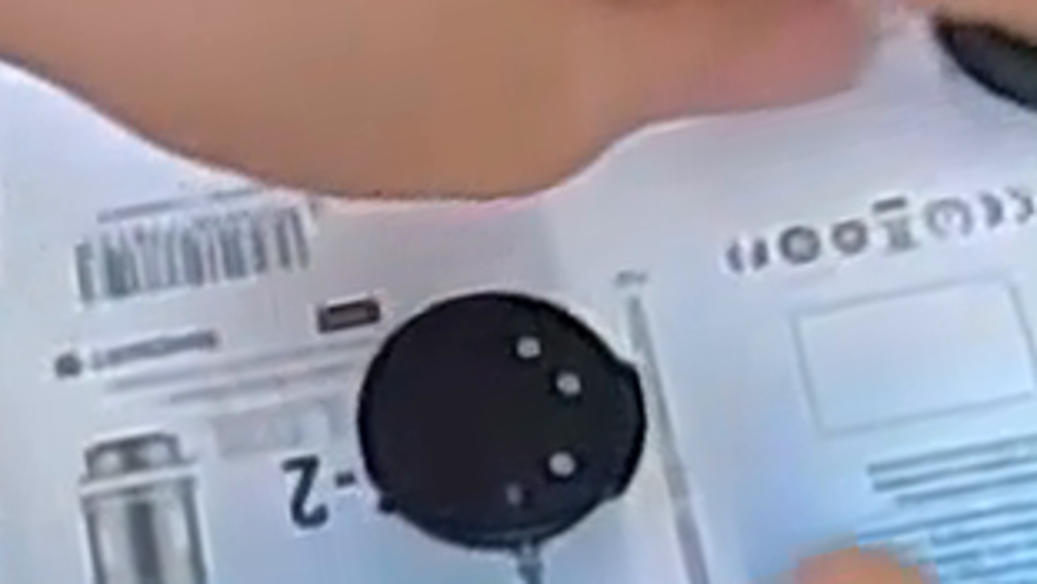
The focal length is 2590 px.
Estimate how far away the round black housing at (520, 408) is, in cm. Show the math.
Opposite edges: (355, 419), (649, 421)
Physical size ≈ 3.3 cm
Size in pixels = √((649 - 355)² + (421 - 419)²) = 294 px
Distance = focal length × physical size / size in pixels = 2590 × 3.3 / 294 = 29.1 cm
